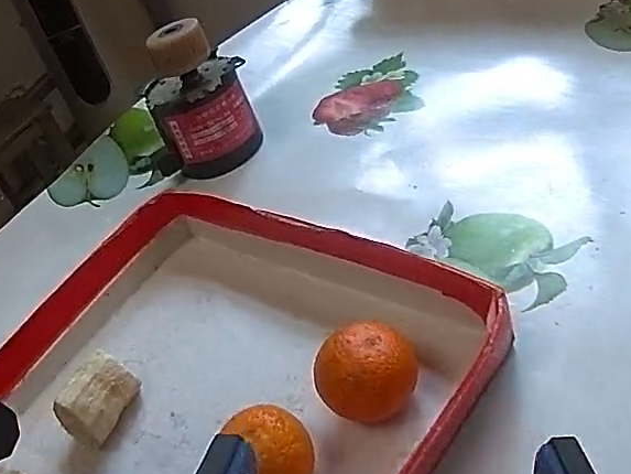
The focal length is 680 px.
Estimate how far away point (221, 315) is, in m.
0.304
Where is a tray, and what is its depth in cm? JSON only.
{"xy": [210, 295], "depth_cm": 31.7}
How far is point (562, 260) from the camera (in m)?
0.280
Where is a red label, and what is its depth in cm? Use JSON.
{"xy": [222, 121], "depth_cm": 38.1}
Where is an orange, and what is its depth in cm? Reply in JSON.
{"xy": [363, 370], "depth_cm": 22.8}
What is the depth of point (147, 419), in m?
0.272
